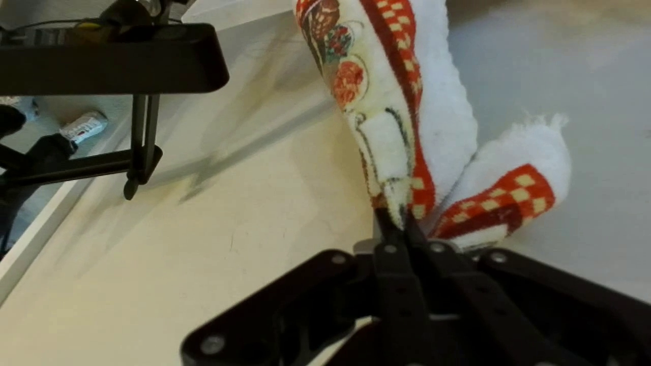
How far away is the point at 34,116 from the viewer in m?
1.768

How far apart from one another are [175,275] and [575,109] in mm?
387

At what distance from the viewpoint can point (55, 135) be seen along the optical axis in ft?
5.836

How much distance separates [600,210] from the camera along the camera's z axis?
0.225 meters

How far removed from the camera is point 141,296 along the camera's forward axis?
1.276 feet

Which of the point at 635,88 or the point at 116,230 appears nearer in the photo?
the point at 635,88

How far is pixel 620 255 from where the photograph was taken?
0.205 metres

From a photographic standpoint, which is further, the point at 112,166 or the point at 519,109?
the point at 112,166

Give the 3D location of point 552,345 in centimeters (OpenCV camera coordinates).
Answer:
(4.6, 3.3, 7.6)

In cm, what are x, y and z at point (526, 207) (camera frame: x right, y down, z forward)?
(8.8, 1.0, 16.5)

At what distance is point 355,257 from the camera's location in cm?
12.9

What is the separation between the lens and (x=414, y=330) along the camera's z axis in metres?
0.081

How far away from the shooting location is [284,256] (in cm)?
32.6

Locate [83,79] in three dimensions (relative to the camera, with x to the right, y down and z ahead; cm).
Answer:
(-14.7, -6.4, 22.4)

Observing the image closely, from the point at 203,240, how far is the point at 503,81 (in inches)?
13.19

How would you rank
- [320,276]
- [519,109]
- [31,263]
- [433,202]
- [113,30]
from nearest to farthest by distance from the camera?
[320,276], [433,202], [113,30], [519,109], [31,263]

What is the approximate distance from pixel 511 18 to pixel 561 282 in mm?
369

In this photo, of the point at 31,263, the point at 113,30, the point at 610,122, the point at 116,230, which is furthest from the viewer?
the point at 31,263

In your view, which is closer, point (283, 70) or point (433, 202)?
point (433, 202)

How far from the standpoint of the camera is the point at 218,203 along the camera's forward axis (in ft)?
1.425

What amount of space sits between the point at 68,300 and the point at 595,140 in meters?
0.565

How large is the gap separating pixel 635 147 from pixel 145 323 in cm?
42.0

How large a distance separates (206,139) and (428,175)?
0.468 meters
